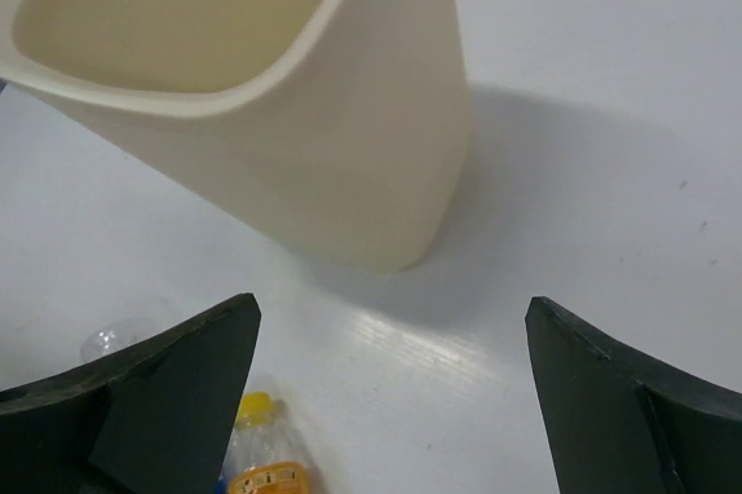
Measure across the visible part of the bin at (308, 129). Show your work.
Real size ≈ 28.1 cm
Opposite edges: (48, 103), (469, 103)
Size in the image = 469 − 48 = 421 px
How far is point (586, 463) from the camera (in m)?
0.099
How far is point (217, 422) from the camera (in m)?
0.122
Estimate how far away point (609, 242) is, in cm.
40.0
